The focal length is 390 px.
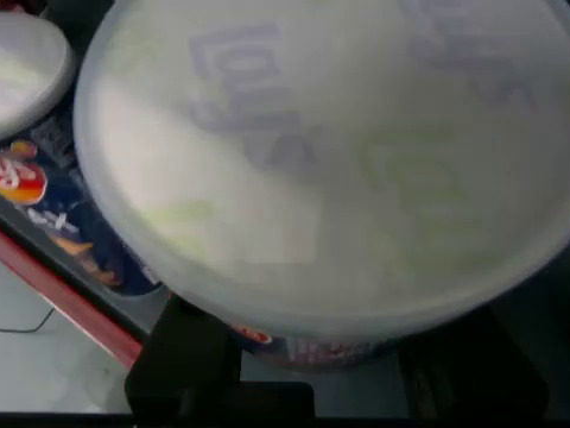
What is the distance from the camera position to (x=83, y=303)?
0.32 meters

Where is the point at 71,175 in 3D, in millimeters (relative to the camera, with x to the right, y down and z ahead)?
(-92, -17, 166)

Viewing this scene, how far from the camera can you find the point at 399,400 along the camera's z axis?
273mm

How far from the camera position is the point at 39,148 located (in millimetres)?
146

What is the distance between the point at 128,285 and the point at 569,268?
355 mm

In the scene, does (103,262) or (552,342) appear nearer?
(103,262)

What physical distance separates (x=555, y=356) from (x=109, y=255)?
1.070 ft

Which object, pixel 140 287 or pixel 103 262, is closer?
pixel 103 262

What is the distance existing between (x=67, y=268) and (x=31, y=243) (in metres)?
0.05

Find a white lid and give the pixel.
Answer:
[343, 155]

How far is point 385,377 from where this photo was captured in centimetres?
28.2

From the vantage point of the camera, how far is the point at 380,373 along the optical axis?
0.932ft

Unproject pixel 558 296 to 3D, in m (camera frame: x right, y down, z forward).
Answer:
(0.223, 0.068, 0.320)

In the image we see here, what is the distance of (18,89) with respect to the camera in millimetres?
134

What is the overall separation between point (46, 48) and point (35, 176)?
5.1 centimetres

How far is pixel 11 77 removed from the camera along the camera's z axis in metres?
0.14

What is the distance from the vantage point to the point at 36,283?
1.082ft
